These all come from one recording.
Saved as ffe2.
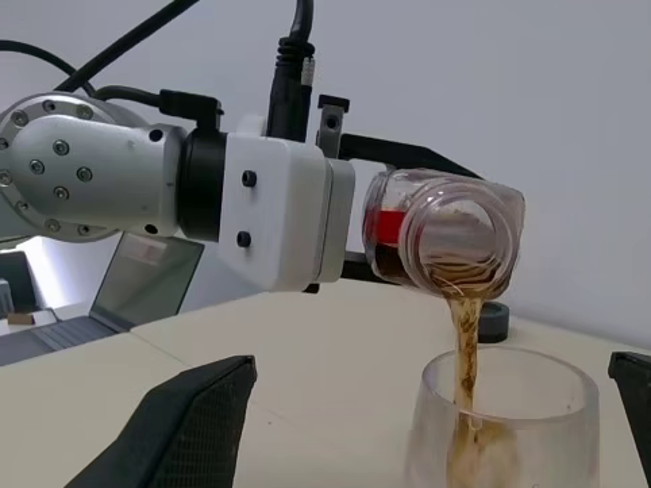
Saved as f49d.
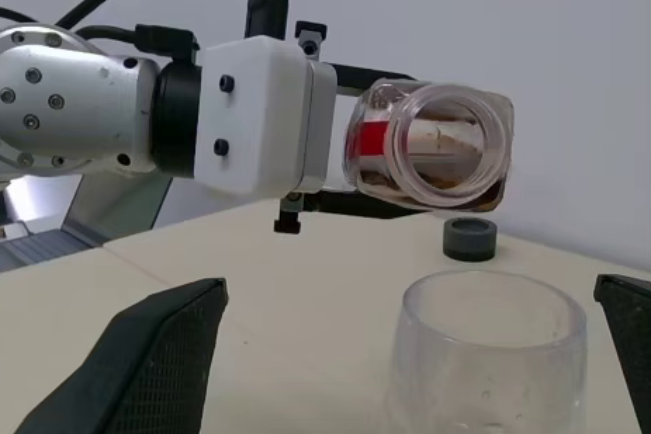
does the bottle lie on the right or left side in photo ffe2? right
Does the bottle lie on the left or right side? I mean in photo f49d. right
